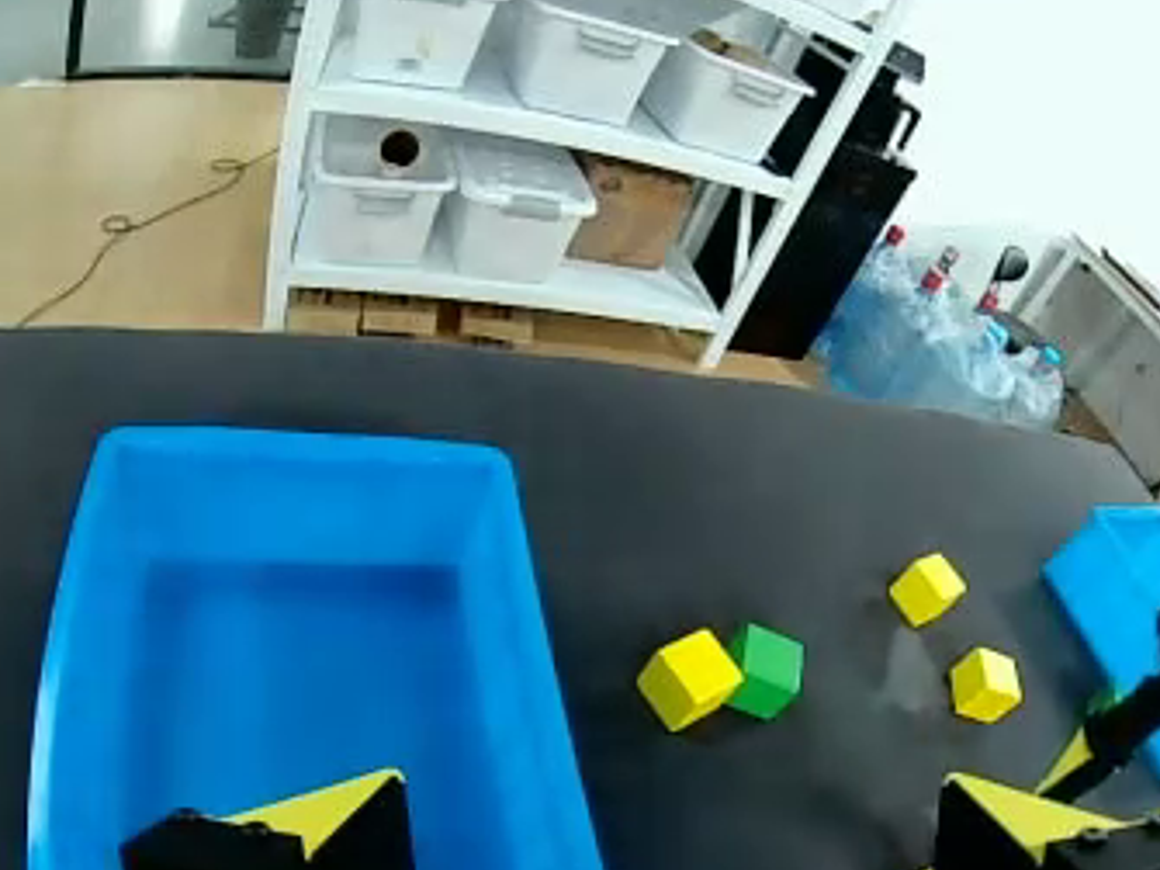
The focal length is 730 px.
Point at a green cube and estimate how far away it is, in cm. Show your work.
Location: (770, 660)
Edge pixels: (763, 719), (768, 629)
Apparent size = √((768 - 763)² + (719 - 629)²) = 90 px
Actual size ≈ 4.3 cm
Depth = focal length × actual size / apparent size = 730 × 4.3 / 90 = 34.9 cm
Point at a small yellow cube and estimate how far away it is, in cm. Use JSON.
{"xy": [988, 684], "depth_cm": 38.2}
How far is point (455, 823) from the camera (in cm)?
25.1
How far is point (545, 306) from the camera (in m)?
1.60
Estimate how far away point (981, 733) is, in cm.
39.6
